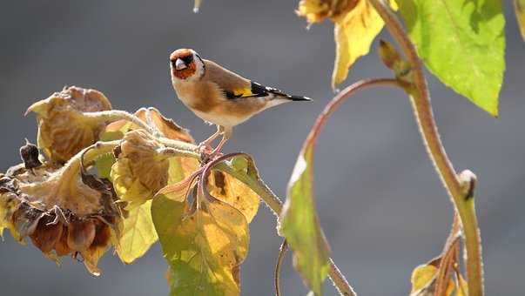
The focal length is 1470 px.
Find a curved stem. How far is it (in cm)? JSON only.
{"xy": [340, 100], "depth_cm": 97.4}
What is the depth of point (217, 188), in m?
1.26
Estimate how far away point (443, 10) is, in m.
1.02
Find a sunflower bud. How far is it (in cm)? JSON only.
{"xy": [68, 121], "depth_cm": 125.1}
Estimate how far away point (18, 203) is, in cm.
118.1
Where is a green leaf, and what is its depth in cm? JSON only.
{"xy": [137, 233], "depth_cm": 130.7}
